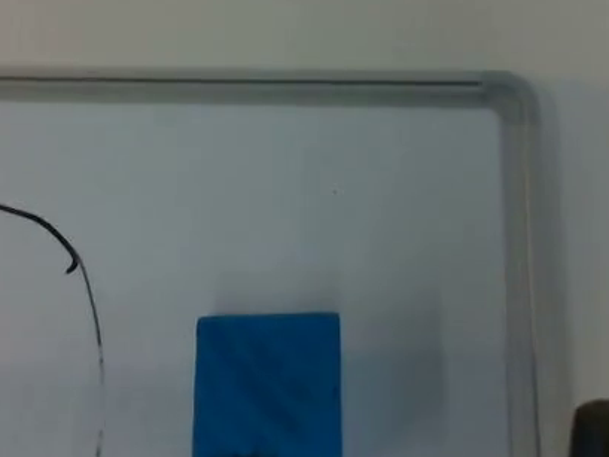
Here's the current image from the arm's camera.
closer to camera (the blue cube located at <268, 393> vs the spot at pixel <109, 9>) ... The blue cube located at <268, 393>.
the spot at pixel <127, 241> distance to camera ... 379 mm.
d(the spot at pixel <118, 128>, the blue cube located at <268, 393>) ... 156 mm.
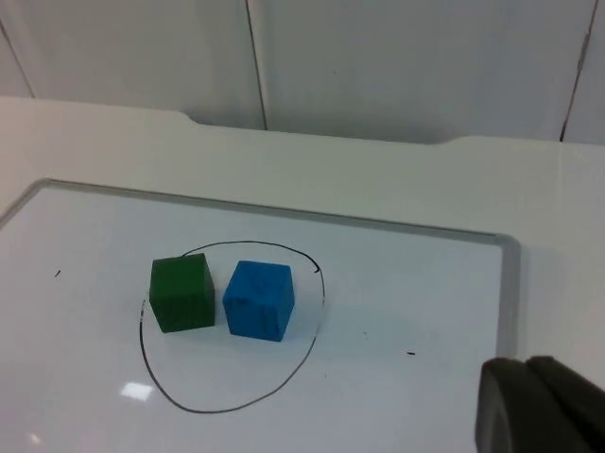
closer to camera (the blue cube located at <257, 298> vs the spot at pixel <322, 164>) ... The blue cube located at <257, 298>.
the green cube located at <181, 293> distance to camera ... 504 mm.
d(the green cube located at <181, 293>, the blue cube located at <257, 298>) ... 69 mm.
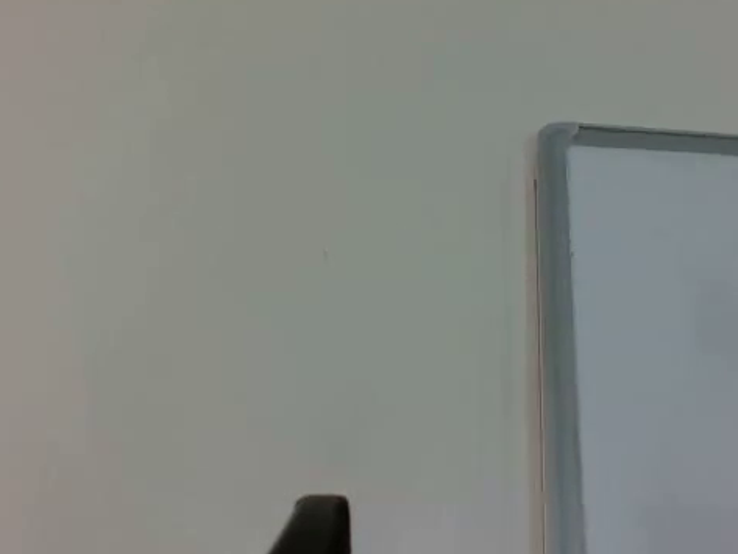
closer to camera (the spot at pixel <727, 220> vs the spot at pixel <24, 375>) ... The spot at pixel <24, 375>.
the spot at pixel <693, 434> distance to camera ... 441 mm.
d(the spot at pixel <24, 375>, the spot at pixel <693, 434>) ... 312 mm.
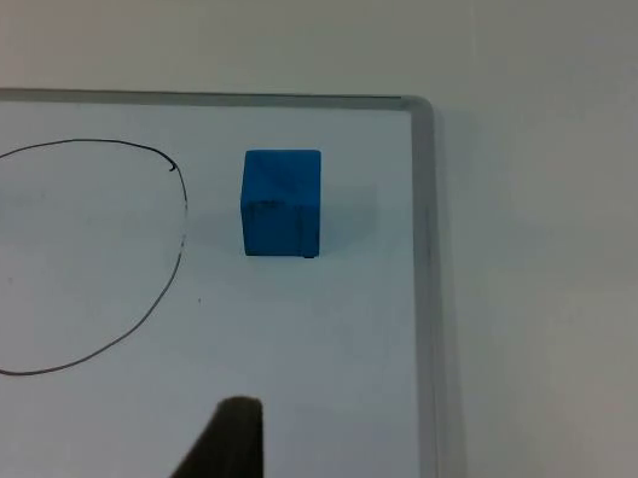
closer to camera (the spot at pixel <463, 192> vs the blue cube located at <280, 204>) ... The blue cube located at <280, 204>.
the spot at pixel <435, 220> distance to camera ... 507 mm.
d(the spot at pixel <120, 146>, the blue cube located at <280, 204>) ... 178 mm.
